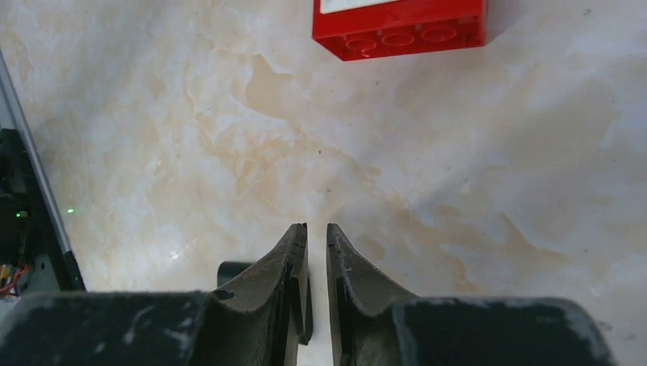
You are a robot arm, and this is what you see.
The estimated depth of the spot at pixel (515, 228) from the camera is 5 inches.
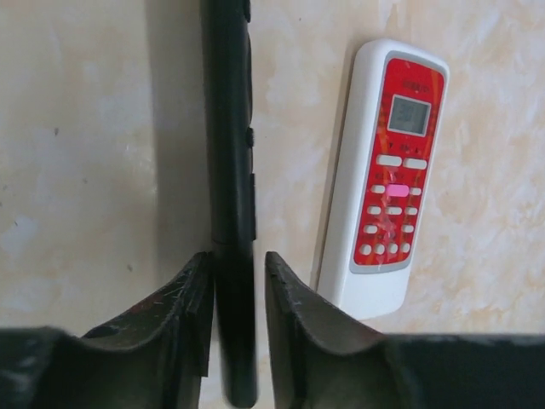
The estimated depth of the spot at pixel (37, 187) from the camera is 4 inches.
